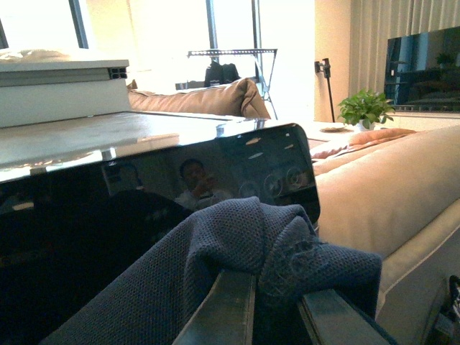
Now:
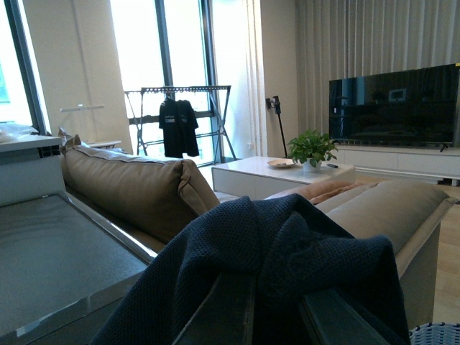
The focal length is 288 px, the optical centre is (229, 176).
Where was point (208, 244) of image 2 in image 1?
on the gripper
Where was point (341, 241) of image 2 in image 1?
on the gripper
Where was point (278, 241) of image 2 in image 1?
on the gripper
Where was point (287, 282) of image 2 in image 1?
on the gripper
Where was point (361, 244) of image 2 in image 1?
on the gripper
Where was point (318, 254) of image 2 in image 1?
on the gripper
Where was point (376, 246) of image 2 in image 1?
on the gripper
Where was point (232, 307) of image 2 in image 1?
on the gripper
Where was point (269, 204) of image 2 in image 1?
on the gripper
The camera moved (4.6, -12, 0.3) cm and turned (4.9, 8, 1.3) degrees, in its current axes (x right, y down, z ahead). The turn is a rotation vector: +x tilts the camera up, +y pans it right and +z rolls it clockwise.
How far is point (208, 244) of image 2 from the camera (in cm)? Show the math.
Match in image 1: it moves with the camera, so can't triangulate
Estimated depth ≈ 8.0 cm
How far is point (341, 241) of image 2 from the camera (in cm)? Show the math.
Match in image 1: it moves with the camera, so can't triangulate
Estimated depth ≈ 7.9 cm
